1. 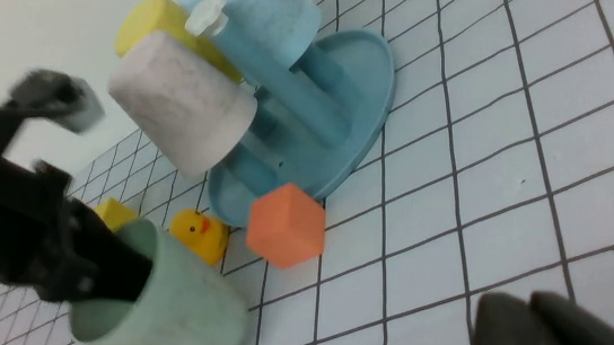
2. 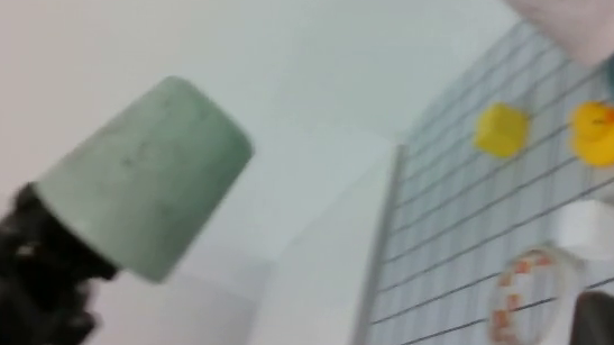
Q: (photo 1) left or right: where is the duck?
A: Left.
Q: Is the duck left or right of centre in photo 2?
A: Right.
